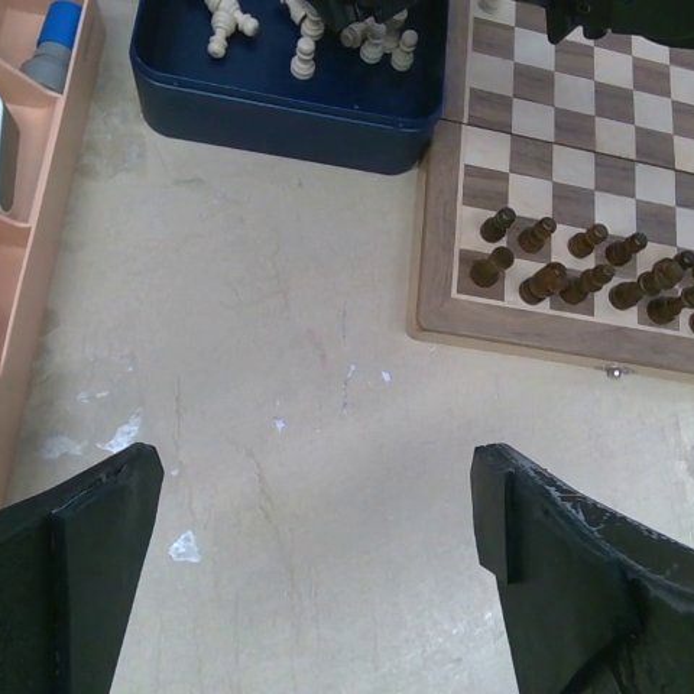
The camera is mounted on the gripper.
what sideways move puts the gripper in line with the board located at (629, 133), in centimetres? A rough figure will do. right 20 centimetres
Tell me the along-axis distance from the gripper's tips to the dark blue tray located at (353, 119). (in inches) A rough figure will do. about 10 inches
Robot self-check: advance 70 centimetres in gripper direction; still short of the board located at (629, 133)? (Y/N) N
